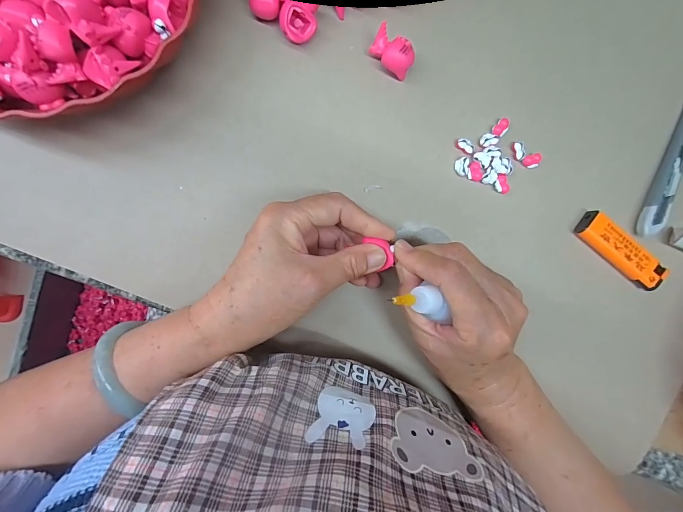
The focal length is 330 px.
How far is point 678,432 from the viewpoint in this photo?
0.302m

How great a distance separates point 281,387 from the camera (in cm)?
17.6

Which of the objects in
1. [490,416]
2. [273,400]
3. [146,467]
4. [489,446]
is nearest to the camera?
[146,467]

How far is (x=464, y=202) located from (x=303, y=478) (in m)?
0.219

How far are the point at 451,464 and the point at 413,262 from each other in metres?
0.110

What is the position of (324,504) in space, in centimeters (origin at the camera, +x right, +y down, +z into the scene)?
(-0.7, 9.9, 13.3)

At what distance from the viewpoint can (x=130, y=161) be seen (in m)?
0.245

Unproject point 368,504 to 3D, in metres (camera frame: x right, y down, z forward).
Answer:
(0.011, 0.101, 0.136)

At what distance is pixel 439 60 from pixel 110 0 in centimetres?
22.7

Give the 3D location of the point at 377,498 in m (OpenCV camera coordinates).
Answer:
(0.015, 0.101, 0.139)

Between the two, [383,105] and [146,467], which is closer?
[146,467]

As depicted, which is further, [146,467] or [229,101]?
[229,101]

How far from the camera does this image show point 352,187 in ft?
0.841

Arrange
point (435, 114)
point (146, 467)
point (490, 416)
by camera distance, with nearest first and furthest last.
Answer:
point (146, 467) → point (490, 416) → point (435, 114)

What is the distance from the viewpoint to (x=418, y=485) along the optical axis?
0.508 ft

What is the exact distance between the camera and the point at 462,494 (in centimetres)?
15.8

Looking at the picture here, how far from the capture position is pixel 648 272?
10.60 inches

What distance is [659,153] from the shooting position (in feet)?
0.923

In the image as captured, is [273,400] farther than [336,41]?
No

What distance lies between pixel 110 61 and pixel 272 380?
20.4 centimetres

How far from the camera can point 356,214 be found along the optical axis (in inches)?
8.40

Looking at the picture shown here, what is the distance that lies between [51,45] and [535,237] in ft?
1.169

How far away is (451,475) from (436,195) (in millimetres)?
187
